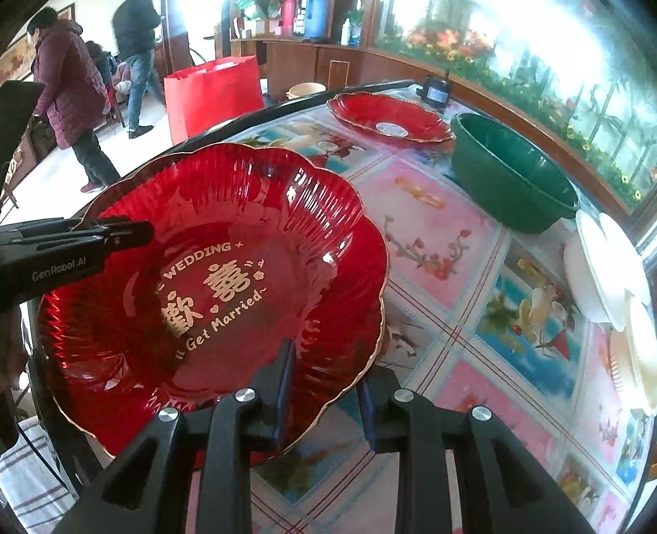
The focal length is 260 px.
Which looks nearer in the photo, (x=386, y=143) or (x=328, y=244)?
(x=328, y=244)

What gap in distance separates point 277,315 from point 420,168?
21.8cm

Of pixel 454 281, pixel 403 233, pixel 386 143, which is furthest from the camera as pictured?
pixel 386 143

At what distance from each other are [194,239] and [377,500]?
197 mm

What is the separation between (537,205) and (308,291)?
212 mm

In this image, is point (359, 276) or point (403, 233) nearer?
point (359, 276)

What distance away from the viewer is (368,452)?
0.108 m

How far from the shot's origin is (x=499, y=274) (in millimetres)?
186

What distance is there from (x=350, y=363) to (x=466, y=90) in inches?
50.67

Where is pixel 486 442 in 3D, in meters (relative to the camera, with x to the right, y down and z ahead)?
(0.043, 0.046, 0.048)

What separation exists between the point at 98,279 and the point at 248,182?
12.3cm

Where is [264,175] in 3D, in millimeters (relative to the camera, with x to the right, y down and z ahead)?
(-45, -65, 172)

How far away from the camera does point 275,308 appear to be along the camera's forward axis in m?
0.144

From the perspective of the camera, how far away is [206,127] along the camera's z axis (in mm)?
493

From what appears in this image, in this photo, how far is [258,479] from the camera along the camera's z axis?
0.094 metres

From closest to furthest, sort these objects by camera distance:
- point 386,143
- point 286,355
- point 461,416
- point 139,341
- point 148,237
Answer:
1. point 461,416
2. point 286,355
3. point 139,341
4. point 148,237
5. point 386,143

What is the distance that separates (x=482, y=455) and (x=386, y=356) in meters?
0.096

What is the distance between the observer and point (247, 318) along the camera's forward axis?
13.9 cm

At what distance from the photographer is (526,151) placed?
0.249 metres

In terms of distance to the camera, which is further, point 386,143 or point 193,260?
point 386,143

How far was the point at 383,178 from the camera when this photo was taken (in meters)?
0.236

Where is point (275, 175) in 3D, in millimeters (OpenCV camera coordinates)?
(-36, -63, 171)

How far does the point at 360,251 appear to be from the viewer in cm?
13.5
